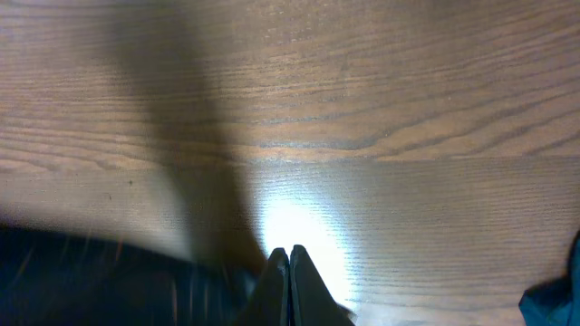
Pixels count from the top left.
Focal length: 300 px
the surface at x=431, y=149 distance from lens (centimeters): 29.9
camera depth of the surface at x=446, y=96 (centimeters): 29.1
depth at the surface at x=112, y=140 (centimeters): 37.4
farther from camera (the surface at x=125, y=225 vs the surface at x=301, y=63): surface at x=125, y=225
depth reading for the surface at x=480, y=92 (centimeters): 28.4
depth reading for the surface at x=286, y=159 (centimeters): 33.1
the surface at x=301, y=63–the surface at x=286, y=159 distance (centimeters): 10.5
